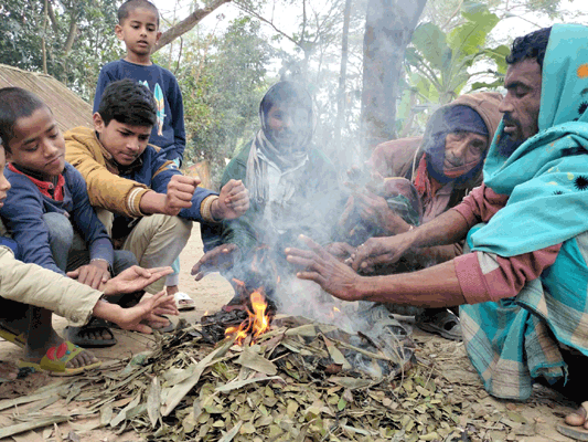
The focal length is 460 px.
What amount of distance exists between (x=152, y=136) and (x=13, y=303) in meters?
1.98

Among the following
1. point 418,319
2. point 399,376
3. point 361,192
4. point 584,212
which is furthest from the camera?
point 418,319

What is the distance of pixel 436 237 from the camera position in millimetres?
2788

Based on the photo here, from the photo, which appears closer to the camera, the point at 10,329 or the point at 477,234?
the point at 477,234

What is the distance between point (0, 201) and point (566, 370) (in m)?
2.84

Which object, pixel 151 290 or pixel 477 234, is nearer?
pixel 477 234

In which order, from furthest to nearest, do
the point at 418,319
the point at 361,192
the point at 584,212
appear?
the point at 418,319, the point at 361,192, the point at 584,212

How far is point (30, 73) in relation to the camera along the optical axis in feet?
30.2

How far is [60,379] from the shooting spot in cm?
251

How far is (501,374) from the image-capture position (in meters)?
2.35

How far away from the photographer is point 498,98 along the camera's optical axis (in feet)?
11.7

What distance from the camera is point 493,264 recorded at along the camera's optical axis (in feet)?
6.22

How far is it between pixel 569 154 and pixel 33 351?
294cm

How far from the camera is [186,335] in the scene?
8.61 feet

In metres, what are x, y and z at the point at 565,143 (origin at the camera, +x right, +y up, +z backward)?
(1.19, 0.34, -1.99)

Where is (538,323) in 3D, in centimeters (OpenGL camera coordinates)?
(118, -49, -218)

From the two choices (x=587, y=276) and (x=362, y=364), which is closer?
(x=587, y=276)

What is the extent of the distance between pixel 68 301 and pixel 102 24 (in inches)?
439

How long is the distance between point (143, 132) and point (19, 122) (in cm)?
82

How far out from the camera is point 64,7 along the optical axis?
36.3 ft

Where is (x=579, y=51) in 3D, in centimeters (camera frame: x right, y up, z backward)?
(133, 79, -211)

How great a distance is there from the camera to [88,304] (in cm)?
216

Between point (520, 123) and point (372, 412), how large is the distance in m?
1.65
